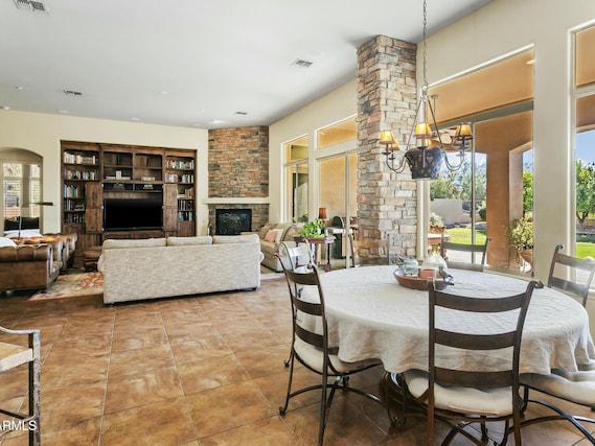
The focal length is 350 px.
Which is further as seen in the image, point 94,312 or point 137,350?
point 94,312

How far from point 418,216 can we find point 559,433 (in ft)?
9.59

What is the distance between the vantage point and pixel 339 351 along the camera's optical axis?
1818 millimetres

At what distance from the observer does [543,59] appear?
3214mm

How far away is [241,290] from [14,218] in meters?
6.47

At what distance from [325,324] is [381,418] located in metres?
0.81

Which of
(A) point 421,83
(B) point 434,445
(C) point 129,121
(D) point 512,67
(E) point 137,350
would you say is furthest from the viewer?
(C) point 129,121

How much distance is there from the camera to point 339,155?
659 centimetres

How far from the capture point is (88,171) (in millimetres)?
8351

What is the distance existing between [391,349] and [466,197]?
321 cm

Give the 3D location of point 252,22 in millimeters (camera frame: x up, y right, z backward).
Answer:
(2311, -518, -3994)

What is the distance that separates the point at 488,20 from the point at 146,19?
3741 mm

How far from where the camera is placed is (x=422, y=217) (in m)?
4.55

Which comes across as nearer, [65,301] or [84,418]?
[84,418]

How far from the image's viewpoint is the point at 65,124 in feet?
25.9

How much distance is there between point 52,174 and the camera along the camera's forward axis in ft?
25.5

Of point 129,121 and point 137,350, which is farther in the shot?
point 129,121

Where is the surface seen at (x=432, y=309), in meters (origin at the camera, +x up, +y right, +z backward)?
(-0.36, 0.56, -1.45)

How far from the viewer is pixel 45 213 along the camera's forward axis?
7696mm

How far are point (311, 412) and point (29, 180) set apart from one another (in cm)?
903

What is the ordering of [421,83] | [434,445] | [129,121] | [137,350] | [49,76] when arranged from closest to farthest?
[434,445] → [137,350] → [421,83] → [49,76] → [129,121]

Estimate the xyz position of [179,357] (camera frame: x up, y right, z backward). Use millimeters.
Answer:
(-1149, -1007, -2952)

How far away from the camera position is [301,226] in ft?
22.8
